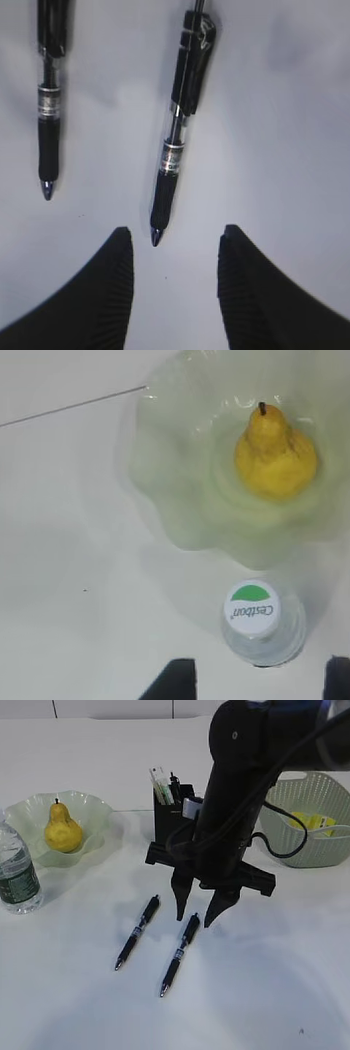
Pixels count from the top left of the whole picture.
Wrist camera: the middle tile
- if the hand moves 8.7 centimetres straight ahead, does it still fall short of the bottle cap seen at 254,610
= Yep
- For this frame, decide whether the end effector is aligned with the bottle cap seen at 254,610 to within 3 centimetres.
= Nope
